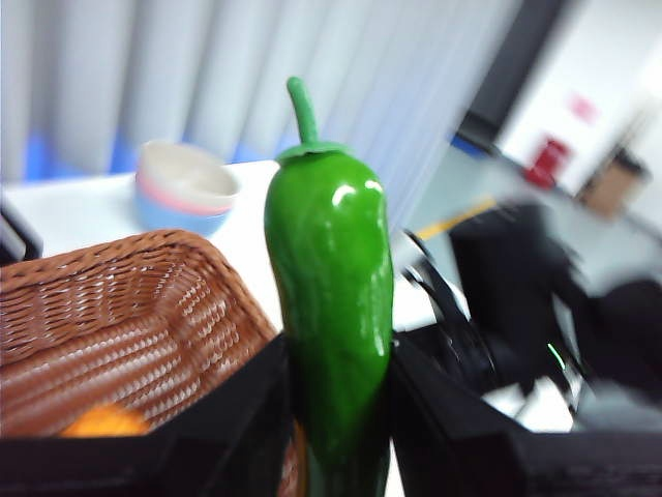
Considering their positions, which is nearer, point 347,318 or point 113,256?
point 347,318

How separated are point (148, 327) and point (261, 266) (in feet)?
1.046

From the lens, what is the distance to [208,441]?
68mm

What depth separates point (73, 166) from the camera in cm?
74.4

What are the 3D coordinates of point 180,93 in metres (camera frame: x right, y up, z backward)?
(-0.265, 0.261, -0.792)

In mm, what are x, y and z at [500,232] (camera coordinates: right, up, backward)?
(95, 10, -277)

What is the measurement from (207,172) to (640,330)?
0.612 meters

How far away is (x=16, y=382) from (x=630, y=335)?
0.394 m

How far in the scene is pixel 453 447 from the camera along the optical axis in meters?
0.073

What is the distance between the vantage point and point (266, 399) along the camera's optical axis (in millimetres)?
92

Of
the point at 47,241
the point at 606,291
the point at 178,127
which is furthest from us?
the point at 178,127

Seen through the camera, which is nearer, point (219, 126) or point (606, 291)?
point (606, 291)

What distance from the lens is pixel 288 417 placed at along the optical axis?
0.111 m

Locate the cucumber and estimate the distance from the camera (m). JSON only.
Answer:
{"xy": [328, 311], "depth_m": 0.098}

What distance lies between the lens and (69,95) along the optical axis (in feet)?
2.207

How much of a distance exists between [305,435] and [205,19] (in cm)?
76.4

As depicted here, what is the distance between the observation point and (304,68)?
3.138 feet

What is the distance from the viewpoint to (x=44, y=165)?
2.328 feet
